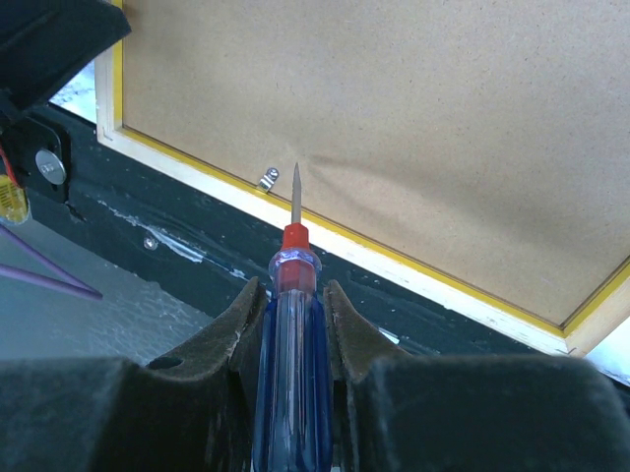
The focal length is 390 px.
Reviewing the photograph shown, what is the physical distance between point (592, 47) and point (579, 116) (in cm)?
2.8

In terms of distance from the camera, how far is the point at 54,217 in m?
0.35

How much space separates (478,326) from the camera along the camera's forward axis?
0.26 meters

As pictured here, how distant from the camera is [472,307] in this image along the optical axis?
22.7 cm

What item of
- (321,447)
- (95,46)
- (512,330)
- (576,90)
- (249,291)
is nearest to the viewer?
(321,447)

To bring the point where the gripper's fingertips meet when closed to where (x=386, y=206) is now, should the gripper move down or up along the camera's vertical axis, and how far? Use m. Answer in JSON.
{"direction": "up", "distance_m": 0.039}

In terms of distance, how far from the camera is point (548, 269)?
209 millimetres

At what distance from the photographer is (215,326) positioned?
9.6 cm

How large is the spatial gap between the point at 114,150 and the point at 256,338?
10.18 inches

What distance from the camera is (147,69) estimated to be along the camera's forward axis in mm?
235

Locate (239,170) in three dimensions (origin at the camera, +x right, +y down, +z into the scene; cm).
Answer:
(-5.0, -4.4, 24.7)

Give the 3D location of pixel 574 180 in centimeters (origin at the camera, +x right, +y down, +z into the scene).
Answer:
(12.3, -2.8, 18.4)

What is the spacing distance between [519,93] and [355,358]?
0.16 m

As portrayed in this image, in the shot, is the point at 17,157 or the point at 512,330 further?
the point at 17,157

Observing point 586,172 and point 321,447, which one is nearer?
point 321,447

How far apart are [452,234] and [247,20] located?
0.16 m

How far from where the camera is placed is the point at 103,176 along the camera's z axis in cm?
30.7

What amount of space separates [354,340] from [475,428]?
0.06m

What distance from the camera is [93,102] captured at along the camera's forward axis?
27.6 cm

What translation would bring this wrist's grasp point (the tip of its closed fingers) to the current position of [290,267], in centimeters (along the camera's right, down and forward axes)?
(-0.4, -0.9, -1.4)

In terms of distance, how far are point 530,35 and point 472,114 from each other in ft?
0.13

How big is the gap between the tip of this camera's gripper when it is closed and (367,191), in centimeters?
9.5

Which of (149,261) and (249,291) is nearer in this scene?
(249,291)

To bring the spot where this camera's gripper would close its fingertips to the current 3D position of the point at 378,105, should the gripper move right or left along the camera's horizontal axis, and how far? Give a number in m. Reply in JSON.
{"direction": "right", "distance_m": 0.037}

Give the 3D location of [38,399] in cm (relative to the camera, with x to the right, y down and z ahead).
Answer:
(-2.3, 1.3, 3.1)

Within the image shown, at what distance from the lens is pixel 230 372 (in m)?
0.07

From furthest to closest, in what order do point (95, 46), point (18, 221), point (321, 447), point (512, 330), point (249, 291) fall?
point (18, 221), point (512, 330), point (95, 46), point (249, 291), point (321, 447)
